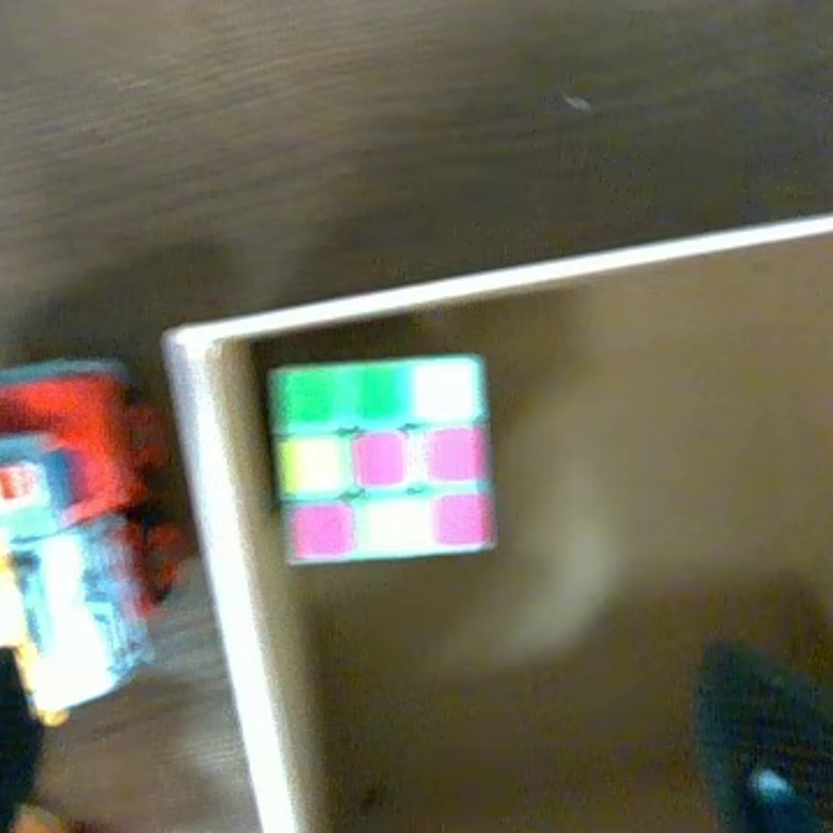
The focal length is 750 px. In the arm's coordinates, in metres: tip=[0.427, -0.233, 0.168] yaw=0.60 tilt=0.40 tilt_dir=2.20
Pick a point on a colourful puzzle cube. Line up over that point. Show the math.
Colourful puzzle cube: pixel (378, 419)
Spot straight below the gripper: (374, 513)
Error right in the picture ≈ 0.001 m
Error up in the picture ≈ 0.026 m
Picture right, in the arm's axes = (cos(yaw), sin(yaw)) = (cos(0.60), sin(0.60)) = (0.825, 0.565)
Picture up, in the arm's axes = (-sin(yaw), cos(yaw)) = (-0.565, 0.825)
Move = error right · picture right + error up · picture up = 0.001 · (0.825, 0.565) + 0.026 · (-0.565, 0.825) = (-0.014, 0.022) m
Goal = tip + move = (0.427, -0.233) + (-0.014, 0.022) = (0.413, -0.211) m
Length of the move = √((-0.014)² + 0.022²) = 0.026 m
Lined up before moving (within 0.02 m)? 0.026 ≥ 0.02, so no
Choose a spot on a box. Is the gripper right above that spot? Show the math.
Box: pixel (764, 429)
Spot straight below the gripper: (374, 513)
Error right in the picture ≈ 0.138 m
Error up in the picture ≈ 0.021 m
Picture right, in the arm's axes = (cos(yaw), sin(yaw)) = (cos(0.60), sin(0.60)) = (0.825, 0.565)
Picture up, in the arm's axes = (-sin(yaw), cos(yaw)) = (-0.565, 0.825)
Move = error right · picture right + error up · picture up = 0.138 · (0.825, 0.565) + 0.021 · (-0.565, 0.825) = (0.102, 0.095) m
Goal = tip + move = (0.427, -0.233) + (0.102, 0.095) = (0.529, -0.138) m
Length of the move = √(0.102² + 0.095²) = 0.139 m
Lined up (within 0.02 m)? 0.139 ≥ 0.02, so no
